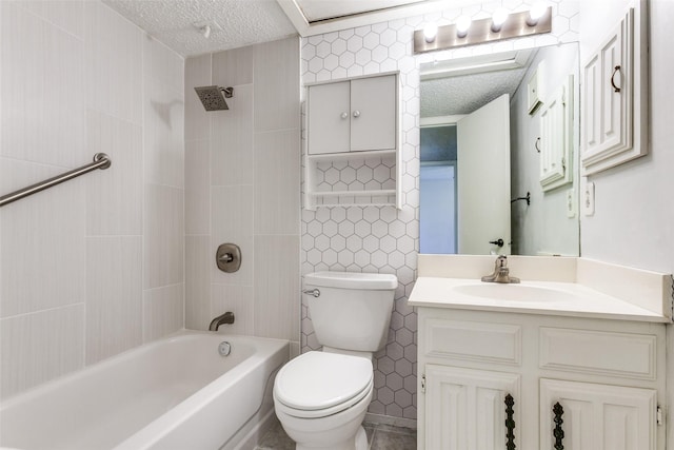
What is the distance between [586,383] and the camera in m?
1.00

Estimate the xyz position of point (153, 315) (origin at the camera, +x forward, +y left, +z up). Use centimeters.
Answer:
(188, 105, -52)

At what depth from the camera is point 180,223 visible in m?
2.09

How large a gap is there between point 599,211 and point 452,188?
601mm

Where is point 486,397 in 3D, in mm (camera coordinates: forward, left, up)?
(1077, -489, -566)

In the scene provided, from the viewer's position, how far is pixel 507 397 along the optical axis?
1.04 m

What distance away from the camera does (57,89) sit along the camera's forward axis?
4.54 feet

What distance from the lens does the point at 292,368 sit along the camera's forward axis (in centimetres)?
139

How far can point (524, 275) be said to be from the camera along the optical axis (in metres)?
1.54

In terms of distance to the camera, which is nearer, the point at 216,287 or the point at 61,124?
the point at 61,124

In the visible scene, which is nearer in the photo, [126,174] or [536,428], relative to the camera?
[536,428]

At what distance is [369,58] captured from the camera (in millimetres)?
1804

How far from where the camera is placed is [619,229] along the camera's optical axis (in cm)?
115

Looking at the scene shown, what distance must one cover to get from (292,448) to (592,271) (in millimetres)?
1549

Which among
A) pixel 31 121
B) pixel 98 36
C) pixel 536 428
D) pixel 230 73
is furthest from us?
pixel 230 73

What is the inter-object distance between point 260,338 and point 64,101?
149 cm

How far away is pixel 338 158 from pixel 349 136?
0.15 metres

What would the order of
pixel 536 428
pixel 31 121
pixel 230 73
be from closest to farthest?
pixel 536 428 < pixel 31 121 < pixel 230 73

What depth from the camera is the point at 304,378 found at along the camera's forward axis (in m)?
1.31

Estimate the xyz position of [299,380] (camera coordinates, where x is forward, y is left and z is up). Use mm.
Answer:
(1293, 147, -614)

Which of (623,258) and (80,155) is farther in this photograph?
(80,155)

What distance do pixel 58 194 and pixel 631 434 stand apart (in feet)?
7.23

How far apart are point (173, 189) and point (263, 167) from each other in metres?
0.60
